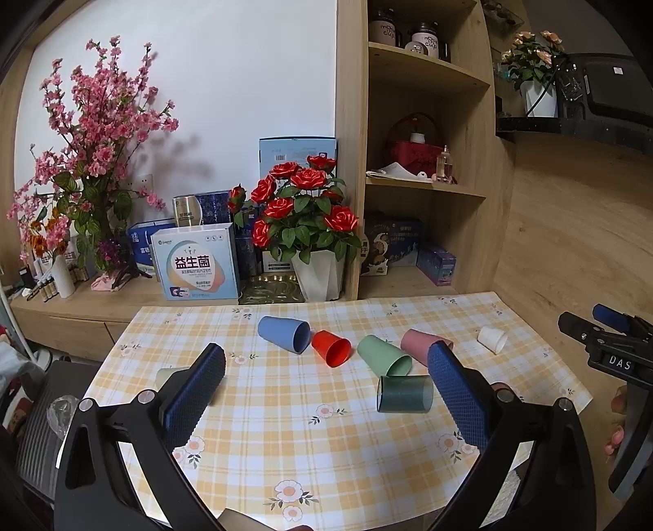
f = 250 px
The spot at pixel (276, 96) and the spot at pixel (267, 395): which one is nearer to the camera?
=> The spot at pixel (267, 395)
Could you estimate how far the spot at pixel (513, 182) is from the camera? Round it.
=> Approx. 63 cm
The spot at pixel (246, 329) is how far from the camera? Round it.
=> Approx. 60 cm
Tell me the distance between the spot at pixel (513, 182) and the spot at pixel (267, 395). Round it.
=> Approx. 93 cm
The spot at pixel (305, 307) is how far from the camera? Round it.
=> Approx. 70 cm
Could you estimate how far the spot at pixel (456, 385) is from the camera? Round it.
=> Approx. 8 cm
